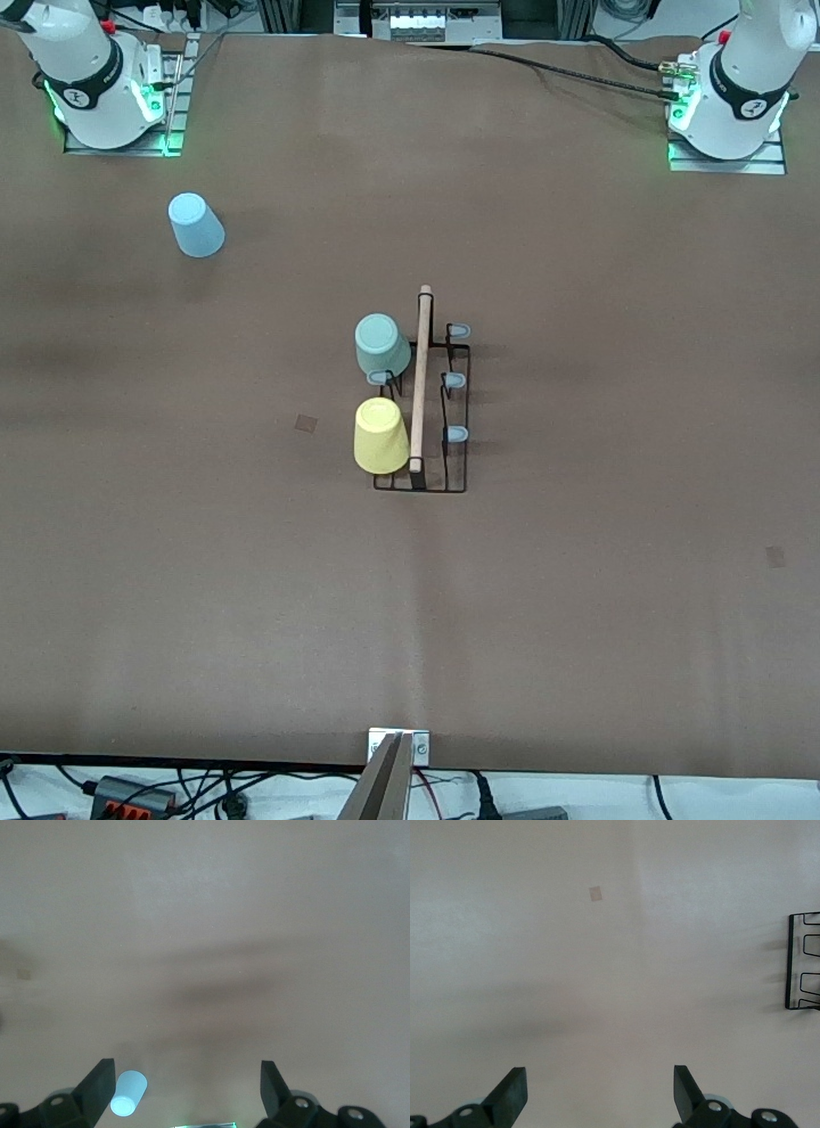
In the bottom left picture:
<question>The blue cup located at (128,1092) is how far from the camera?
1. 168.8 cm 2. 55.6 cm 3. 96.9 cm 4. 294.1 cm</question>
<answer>2.</answer>
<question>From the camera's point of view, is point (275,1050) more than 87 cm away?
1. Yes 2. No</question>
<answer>2.</answer>
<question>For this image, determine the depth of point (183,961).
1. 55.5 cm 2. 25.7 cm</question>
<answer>1.</answer>
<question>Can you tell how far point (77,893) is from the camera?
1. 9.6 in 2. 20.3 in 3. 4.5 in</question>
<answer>2.</answer>
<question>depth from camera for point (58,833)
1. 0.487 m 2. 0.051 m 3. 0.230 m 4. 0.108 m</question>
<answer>1.</answer>
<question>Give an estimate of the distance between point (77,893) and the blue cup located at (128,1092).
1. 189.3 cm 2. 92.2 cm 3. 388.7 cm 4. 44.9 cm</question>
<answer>4.</answer>
